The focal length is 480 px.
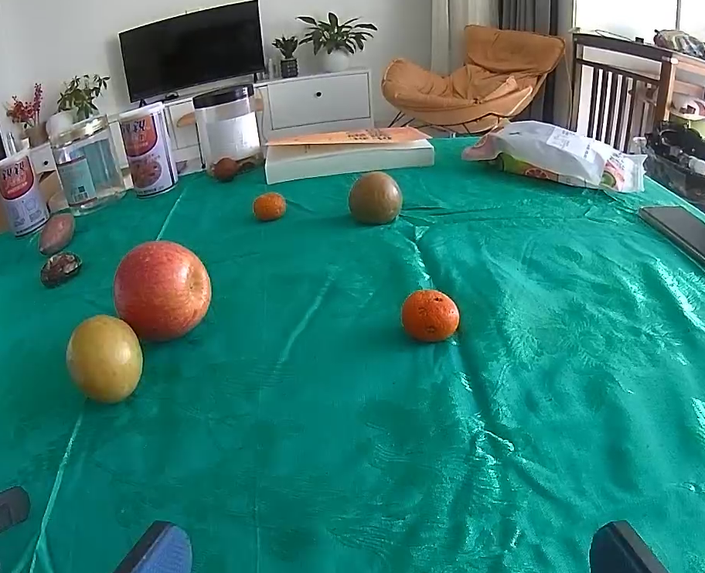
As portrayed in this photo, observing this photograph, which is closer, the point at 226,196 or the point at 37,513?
the point at 37,513

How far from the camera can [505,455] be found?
0.206 m

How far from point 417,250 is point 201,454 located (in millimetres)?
240

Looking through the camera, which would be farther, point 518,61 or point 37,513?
point 518,61

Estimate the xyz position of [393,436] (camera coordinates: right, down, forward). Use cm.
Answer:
(2.0, 7.3, 22.4)

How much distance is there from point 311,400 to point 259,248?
7.98 inches

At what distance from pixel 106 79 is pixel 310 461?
126.33 inches

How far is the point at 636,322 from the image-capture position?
288mm

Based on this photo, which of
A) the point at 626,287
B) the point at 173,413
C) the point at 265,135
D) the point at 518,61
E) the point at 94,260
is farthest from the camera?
the point at 265,135

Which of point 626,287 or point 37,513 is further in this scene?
point 626,287

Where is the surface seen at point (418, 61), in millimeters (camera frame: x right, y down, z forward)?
(389, -1475, 2820)

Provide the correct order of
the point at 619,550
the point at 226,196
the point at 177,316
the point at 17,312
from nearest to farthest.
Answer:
the point at 619,550, the point at 177,316, the point at 17,312, the point at 226,196

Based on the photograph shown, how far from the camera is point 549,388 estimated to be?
0.242 m

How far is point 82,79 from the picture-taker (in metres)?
2.545

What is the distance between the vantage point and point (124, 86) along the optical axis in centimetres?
263.9

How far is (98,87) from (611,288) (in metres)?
3.215

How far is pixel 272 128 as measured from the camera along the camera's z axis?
2.787 m

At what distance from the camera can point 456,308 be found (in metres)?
0.284

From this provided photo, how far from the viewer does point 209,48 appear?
8.587 feet

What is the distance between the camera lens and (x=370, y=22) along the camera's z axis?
268.8 cm

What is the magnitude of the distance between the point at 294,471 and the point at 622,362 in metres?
0.203

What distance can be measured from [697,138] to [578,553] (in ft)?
3.019

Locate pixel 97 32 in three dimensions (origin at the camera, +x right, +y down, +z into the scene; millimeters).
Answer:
(-1618, -1715, 2418)
